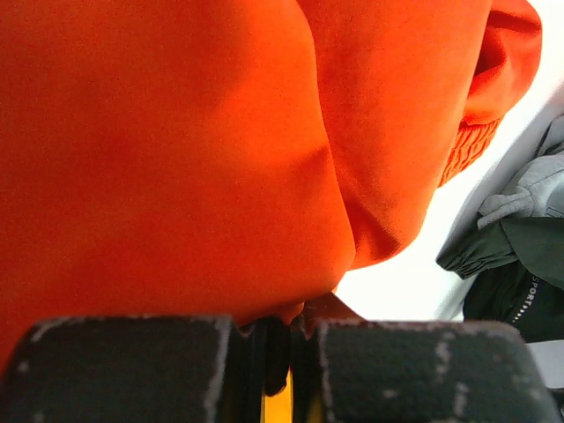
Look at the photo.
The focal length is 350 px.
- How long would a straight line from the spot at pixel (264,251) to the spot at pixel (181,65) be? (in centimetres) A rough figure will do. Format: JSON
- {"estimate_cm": 6}
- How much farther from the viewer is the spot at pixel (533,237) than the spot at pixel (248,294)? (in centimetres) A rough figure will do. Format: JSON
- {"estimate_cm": 26}
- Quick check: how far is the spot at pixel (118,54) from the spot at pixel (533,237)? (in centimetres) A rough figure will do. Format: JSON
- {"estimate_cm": 40}
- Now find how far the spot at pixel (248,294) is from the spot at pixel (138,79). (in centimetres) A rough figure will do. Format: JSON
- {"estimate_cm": 6}
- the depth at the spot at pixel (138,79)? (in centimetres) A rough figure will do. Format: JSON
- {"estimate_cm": 9}
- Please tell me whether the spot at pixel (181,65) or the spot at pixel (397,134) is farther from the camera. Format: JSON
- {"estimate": "spot at pixel (397,134)"}
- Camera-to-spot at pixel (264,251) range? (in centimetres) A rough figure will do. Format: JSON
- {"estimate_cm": 10}
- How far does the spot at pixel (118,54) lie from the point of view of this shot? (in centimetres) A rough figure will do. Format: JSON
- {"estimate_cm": 9}
